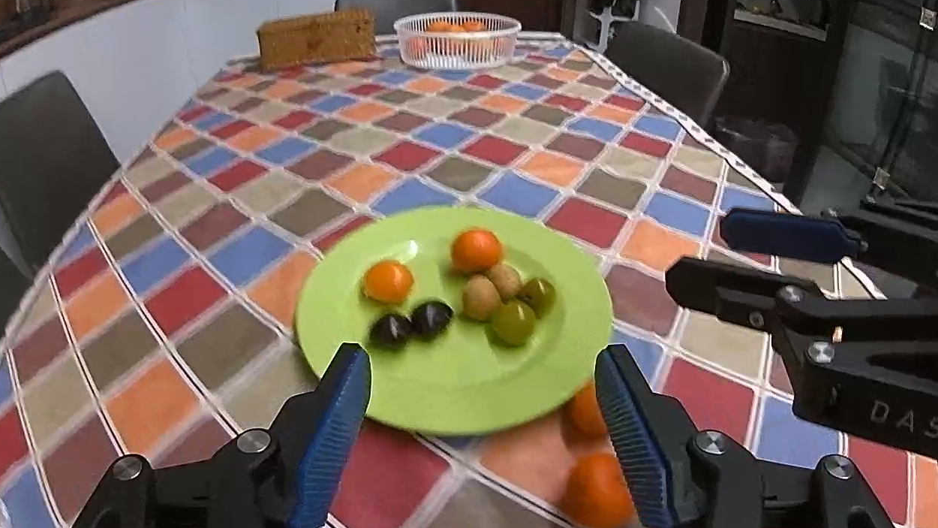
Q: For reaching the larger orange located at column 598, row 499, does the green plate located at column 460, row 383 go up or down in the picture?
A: down
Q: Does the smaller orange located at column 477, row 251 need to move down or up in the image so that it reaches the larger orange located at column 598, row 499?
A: down
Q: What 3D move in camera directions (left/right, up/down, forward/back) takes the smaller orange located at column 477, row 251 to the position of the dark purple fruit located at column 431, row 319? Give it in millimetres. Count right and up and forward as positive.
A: [-29, -43, -40]
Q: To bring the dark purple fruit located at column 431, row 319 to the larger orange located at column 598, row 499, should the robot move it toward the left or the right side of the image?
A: right
